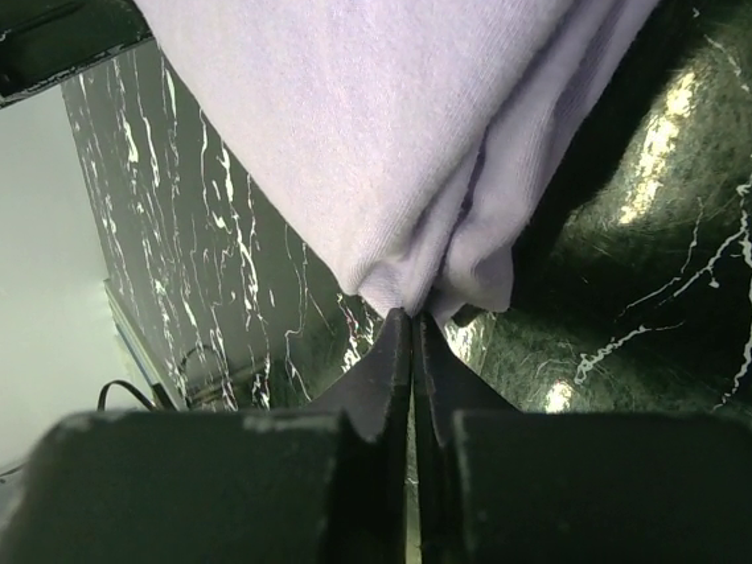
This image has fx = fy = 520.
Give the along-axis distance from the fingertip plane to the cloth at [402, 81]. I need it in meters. 0.022 m
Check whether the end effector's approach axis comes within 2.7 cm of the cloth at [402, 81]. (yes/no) No
